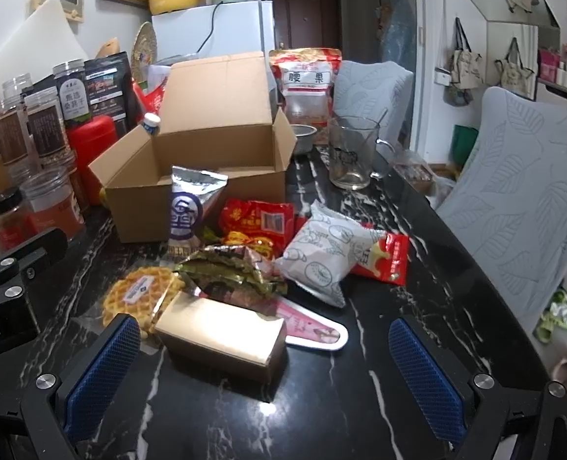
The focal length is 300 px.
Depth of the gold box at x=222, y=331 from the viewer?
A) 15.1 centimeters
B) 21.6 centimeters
B
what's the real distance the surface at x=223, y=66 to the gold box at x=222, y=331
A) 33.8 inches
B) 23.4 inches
B
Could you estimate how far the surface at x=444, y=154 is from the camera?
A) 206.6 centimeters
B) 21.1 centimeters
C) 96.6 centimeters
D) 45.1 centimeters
A
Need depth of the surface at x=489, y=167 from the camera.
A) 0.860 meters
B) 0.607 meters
B
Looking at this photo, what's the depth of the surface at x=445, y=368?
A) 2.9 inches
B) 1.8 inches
A
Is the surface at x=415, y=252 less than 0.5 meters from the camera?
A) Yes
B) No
A
